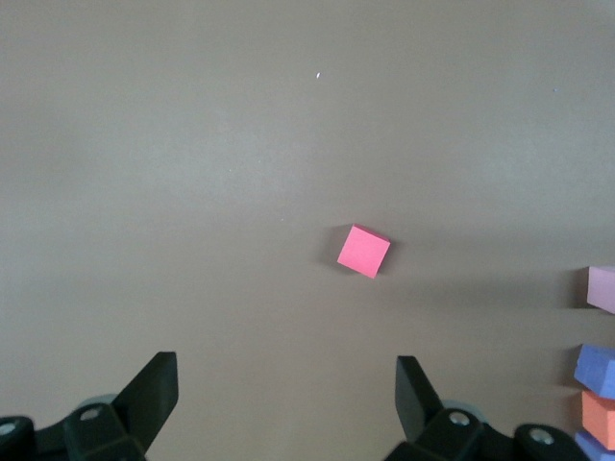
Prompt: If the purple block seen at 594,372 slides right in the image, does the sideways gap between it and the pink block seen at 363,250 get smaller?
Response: no

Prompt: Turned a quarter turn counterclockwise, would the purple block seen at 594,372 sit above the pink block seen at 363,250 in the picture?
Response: yes

